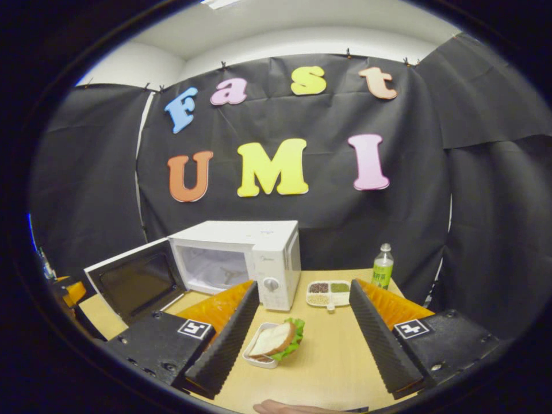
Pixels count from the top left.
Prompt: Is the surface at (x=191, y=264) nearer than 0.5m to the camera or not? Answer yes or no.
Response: no

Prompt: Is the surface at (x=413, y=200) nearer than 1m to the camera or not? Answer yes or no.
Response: yes

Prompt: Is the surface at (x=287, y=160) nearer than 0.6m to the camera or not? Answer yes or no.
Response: no

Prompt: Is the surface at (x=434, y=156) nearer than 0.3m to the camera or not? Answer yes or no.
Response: no

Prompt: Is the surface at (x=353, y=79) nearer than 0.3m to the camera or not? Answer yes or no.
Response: no

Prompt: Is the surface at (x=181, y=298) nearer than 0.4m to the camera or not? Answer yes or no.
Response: no

